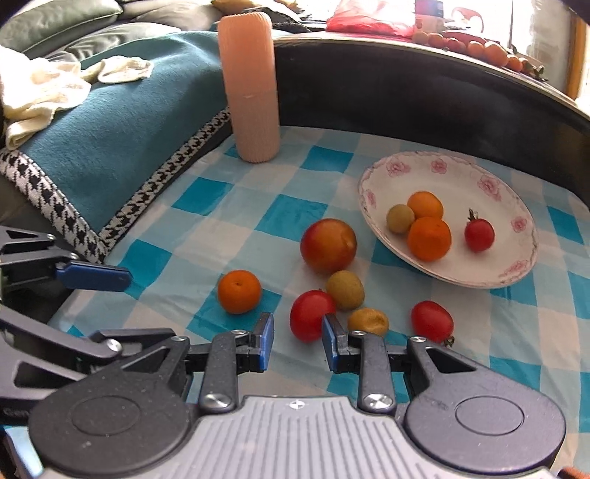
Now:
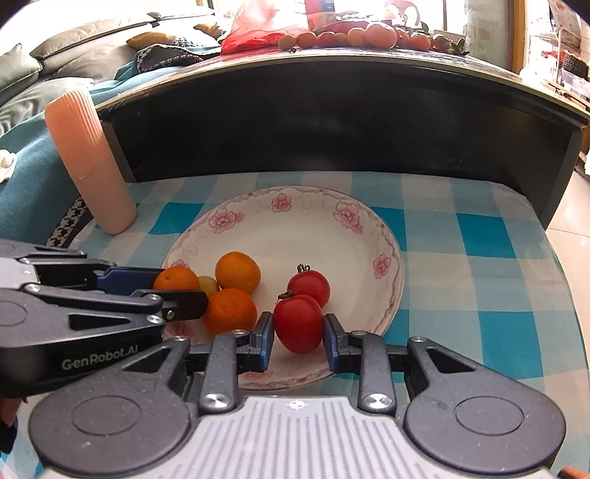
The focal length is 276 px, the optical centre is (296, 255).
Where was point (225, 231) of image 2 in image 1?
[397, 176]
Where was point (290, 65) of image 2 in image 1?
[455, 63]
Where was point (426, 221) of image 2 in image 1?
[530, 205]
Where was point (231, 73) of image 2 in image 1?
[405, 52]
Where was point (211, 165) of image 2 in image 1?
[355, 123]
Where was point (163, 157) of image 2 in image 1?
[306, 105]
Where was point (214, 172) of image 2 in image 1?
[356, 130]
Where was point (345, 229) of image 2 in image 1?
[487, 196]
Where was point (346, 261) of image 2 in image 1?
[492, 218]
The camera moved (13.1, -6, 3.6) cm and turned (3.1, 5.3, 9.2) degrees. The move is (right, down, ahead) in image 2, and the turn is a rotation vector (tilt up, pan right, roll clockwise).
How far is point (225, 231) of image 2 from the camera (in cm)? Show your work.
Same point in image 1: (397, 176)
Lens distortion: too large to triangulate
Depth ≈ 24.4 cm
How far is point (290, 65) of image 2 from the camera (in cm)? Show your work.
Same point in image 1: (455, 63)
Lens distortion: too large to triangulate
Depth ≈ 21.1 cm
